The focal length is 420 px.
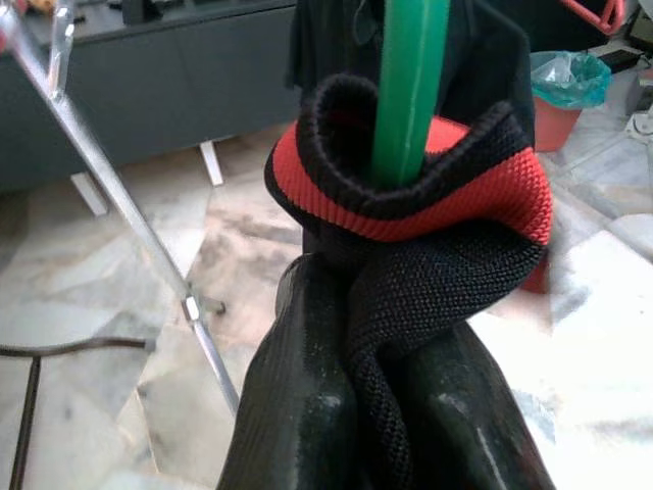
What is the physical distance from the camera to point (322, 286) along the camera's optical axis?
0.230 ft

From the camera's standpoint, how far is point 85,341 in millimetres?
878

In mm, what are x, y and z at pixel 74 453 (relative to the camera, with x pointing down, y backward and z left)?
(416, -809, 508)

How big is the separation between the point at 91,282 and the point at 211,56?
0.687 metres

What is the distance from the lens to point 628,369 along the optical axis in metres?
0.860

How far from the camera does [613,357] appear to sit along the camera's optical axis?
879mm

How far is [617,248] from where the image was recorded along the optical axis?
108.1cm

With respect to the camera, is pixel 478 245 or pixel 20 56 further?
pixel 20 56

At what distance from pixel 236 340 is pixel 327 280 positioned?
944 mm

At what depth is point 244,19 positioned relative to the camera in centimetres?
101.7

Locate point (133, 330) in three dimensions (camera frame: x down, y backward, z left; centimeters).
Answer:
(21.1, -99.9, 48.3)

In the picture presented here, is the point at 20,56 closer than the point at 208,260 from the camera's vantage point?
Yes

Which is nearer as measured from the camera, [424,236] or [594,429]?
[424,236]

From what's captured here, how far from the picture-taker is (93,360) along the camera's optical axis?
0.947 meters

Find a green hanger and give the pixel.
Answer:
[408, 86]

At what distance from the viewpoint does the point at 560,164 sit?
53.09 inches

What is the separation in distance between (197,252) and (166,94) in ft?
1.407

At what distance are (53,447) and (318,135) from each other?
1.032 m
